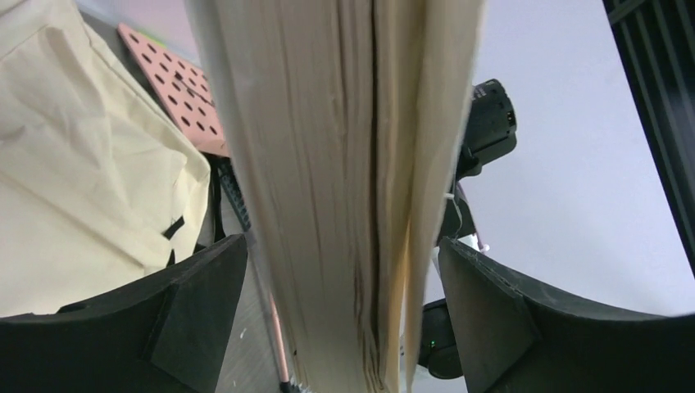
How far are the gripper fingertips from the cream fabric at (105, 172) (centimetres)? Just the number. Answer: 32.6
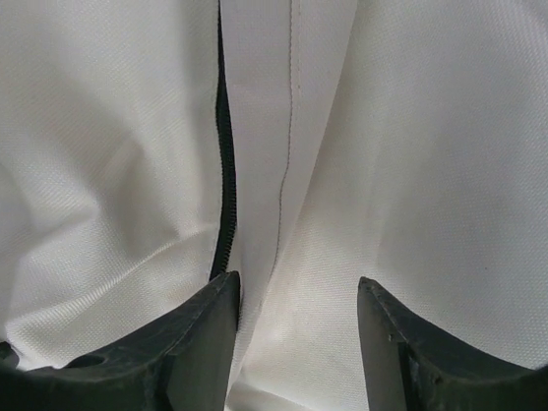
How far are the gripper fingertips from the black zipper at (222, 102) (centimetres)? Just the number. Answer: 6.5
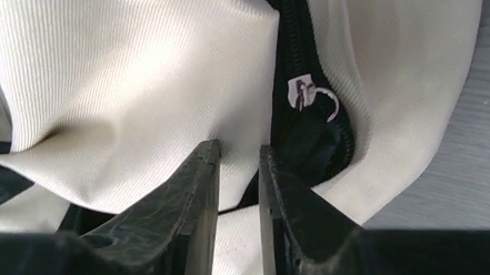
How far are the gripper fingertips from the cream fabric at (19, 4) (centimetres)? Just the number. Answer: 7.5
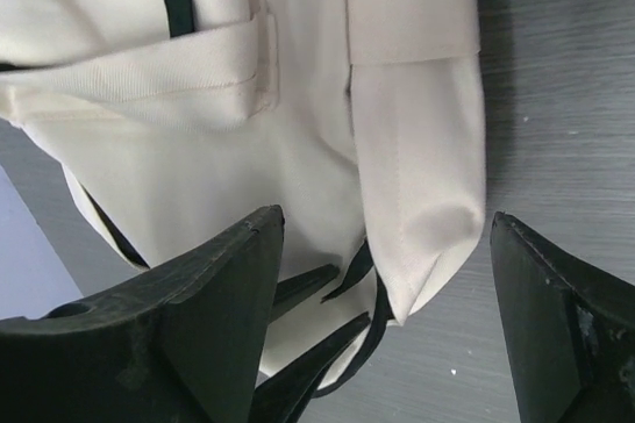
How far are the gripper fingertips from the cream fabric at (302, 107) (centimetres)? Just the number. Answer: 7.7
